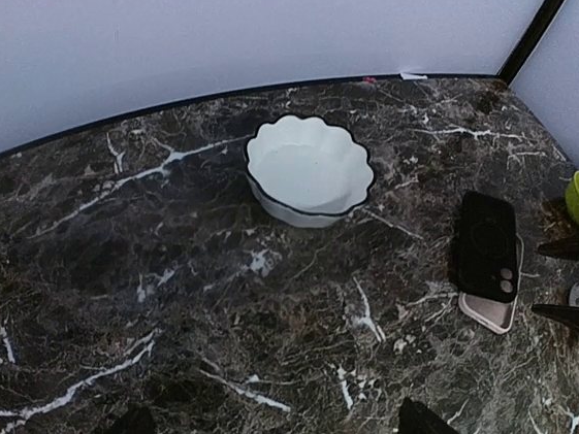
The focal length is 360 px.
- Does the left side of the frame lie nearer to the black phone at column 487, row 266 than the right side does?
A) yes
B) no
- B) no
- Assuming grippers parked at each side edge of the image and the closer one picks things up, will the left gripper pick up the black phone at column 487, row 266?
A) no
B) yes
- A) no
